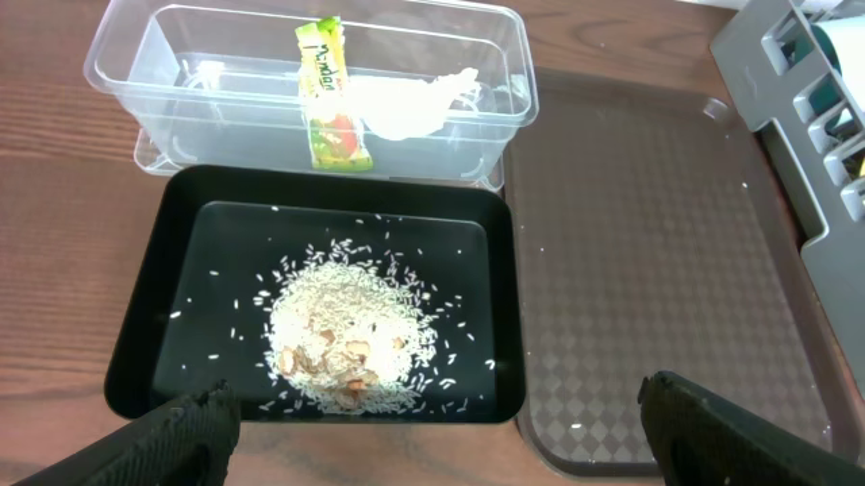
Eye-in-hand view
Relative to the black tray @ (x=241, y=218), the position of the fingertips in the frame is lower.
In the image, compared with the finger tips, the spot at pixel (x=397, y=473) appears lower.
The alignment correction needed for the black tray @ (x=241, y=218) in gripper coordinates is 163mm to the left and 69mm down.
